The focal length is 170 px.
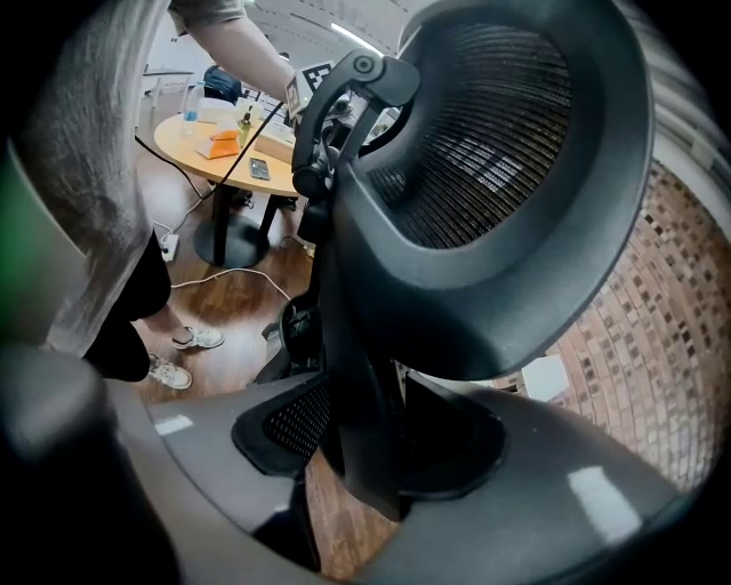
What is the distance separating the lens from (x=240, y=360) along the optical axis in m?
0.734

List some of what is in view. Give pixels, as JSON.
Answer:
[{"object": "backrest", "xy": [491, 193]}]

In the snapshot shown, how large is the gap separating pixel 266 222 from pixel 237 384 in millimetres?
1022

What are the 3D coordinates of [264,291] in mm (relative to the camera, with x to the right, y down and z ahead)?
(-656, 16, 1002)

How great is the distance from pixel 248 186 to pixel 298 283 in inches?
32.47

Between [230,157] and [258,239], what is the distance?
813mm

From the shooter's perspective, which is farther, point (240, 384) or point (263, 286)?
point (263, 286)

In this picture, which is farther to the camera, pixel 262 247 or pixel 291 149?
pixel 262 247

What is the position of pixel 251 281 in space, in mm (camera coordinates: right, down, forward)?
(-734, -49, 974)

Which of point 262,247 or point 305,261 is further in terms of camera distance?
point 305,261

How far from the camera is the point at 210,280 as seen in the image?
801 mm

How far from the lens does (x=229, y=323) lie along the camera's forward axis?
0.776 meters

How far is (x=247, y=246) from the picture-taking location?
1.062 meters

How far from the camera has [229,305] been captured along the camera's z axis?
0.817 meters

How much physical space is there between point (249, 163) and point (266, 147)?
163 mm

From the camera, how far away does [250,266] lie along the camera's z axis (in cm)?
101.7

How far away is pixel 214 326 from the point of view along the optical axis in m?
0.716

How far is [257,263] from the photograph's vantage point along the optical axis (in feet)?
3.478
